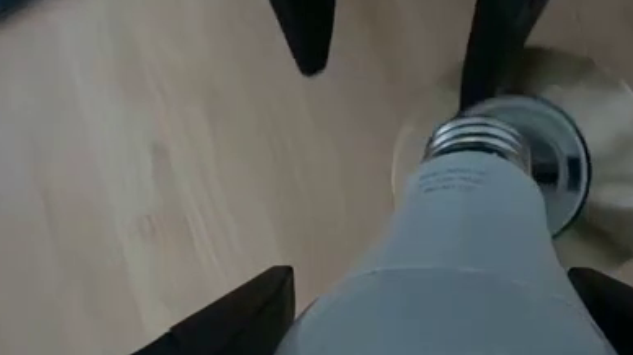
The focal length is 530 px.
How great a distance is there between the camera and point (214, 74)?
265mm

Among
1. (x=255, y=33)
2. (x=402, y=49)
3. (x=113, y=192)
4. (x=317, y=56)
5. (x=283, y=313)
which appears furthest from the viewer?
(x=113, y=192)

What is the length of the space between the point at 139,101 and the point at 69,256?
0.096m

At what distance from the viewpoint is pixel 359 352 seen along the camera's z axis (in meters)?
0.065

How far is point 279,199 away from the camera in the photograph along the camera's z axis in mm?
249

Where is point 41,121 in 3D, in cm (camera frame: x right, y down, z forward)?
(-15.0, -3.0, 31.3)

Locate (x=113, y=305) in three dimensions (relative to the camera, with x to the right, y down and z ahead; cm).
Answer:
(-10.6, 6.8, 29.2)

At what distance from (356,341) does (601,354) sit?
0.107ft

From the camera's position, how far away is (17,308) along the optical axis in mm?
322

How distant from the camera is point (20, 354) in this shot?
0.322 metres

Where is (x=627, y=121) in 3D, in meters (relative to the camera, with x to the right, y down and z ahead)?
(0.107, -0.020, 0.171)

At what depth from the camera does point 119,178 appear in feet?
0.947

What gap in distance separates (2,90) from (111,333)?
0.501ft

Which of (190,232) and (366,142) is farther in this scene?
(190,232)

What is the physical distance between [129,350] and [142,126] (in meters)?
0.118

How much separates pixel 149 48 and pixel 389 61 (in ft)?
0.417

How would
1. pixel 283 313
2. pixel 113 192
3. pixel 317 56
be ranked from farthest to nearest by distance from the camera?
pixel 113 192, pixel 317 56, pixel 283 313

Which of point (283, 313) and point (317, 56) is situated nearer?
point (283, 313)

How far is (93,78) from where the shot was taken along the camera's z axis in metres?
0.297

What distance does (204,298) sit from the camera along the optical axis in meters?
0.267

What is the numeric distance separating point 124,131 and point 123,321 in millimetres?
100

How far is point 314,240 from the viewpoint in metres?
0.242

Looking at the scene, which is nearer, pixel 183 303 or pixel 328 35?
pixel 328 35
